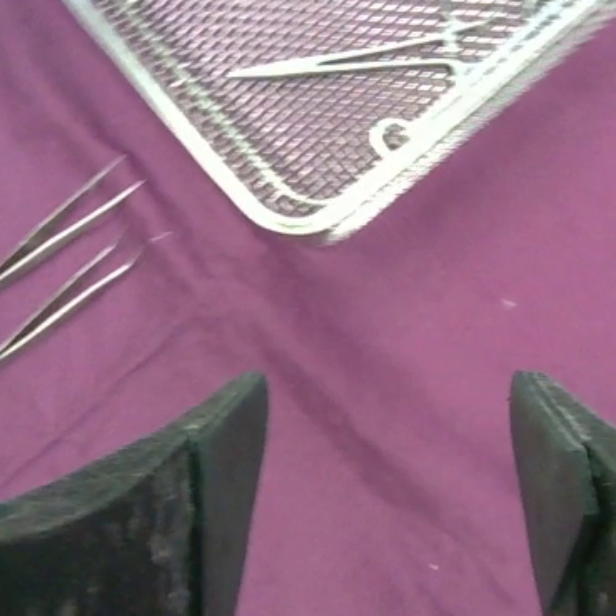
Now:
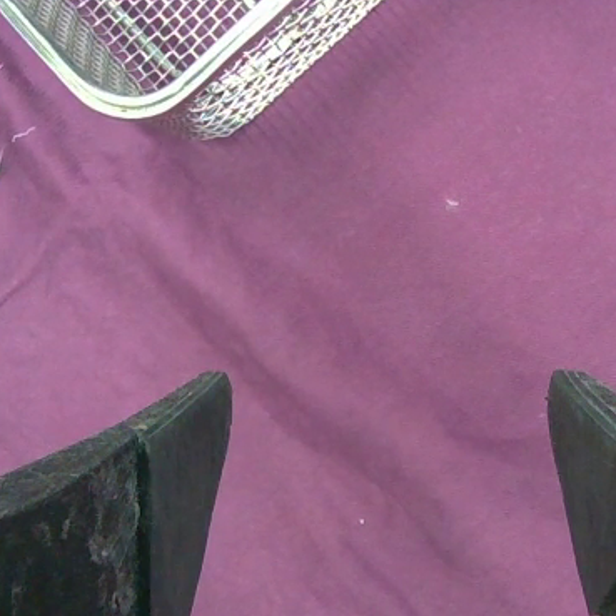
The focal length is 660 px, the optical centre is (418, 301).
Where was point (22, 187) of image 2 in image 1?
[151, 281]
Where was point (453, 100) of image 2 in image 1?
[510, 224]
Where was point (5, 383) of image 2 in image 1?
hidden
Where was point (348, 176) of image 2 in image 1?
[426, 280]
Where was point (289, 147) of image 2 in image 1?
[379, 256]
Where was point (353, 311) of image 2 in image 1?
[429, 389]
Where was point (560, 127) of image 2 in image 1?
[593, 247]
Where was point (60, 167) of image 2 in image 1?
[186, 265]
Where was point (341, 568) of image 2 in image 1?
[416, 609]
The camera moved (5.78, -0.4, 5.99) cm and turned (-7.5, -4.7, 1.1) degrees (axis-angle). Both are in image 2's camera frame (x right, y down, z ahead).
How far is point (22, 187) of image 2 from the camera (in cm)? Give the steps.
Same point in image 1: (151, 281)
Lens distortion: small
With the camera's turn undone = (151, 281) rotated by (7.5, 4.7, -1.1) degrees = (208, 200)
Parallax in x = 208 - 22 = 186 px
Pixels from centre = 208 - 418 = -210 px
Depth = (focal length × move right - pixels from centre × move ahead) / parallax = (660 × 5.78 - (-210) × 5.99) / 186 = (3814.8 - (-1257.9)) / 186 = 5072.7 / 186 = 27.3 cm
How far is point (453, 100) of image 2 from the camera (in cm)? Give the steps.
Same point in image 1: (510, 224)
Lens distortion: small
With the camera's turn undone = (510, 224) rotated by (7.5, 4.7, -1.1) degrees = (567, 130)
Parallax in x = 567 - 453 = 114 px
Pixels from centre = 567 - 418 = 149 px
Depth = (focal length × move right - pixels from centre × move ahead) / parallax = (660 × 5.78 - 149 × 5.99) / 114 = (3814.8 - 892.51) / 114 = 2922.29 / 114 = 25.6 cm
